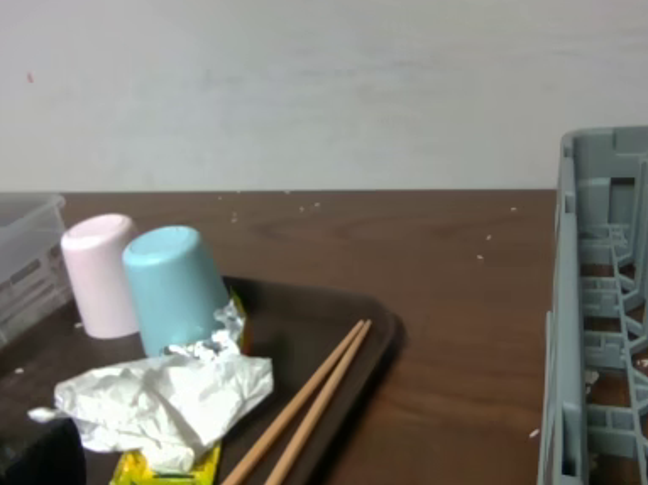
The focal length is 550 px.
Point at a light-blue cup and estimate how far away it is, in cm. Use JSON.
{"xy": [175, 279], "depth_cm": 37.7}
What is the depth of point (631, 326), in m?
0.369
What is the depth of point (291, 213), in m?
0.622
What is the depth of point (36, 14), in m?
0.660
